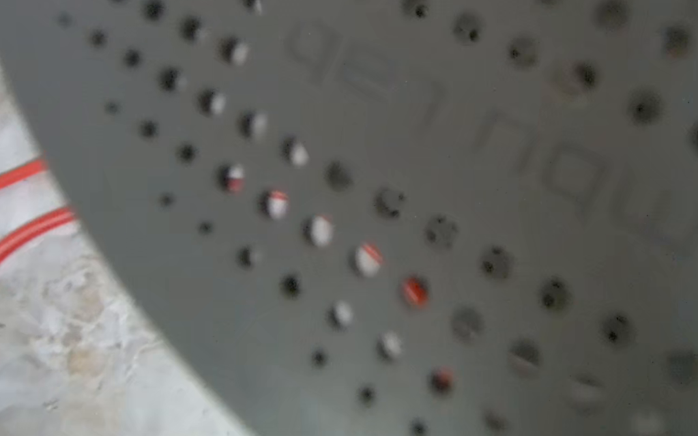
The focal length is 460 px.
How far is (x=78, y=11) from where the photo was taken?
0.156 ft

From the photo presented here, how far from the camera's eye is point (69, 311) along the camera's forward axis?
0.141 meters

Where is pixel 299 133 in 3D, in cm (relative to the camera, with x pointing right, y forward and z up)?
(-0.4, 3.8, 0.6)

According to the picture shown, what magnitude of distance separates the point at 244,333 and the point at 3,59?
3.6 cm

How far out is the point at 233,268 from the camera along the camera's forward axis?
0.040m

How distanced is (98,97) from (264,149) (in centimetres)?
1.8

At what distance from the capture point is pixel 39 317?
0.145 meters

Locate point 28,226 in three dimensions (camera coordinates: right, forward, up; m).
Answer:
(-0.084, 0.147, -0.001)

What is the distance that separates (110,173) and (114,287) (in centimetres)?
9.9

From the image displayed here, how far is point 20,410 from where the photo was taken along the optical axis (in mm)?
146

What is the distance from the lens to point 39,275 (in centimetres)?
14.5

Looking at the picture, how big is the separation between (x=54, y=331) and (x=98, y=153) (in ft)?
0.375

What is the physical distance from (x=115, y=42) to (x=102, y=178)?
0.038ft

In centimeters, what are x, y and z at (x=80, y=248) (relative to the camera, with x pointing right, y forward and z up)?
(-6.8, 14.0, -0.6)

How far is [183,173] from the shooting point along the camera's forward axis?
4.3cm

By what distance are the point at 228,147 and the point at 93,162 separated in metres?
0.014

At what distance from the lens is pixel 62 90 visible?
0.048 m

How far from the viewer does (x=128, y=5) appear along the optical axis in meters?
0.045
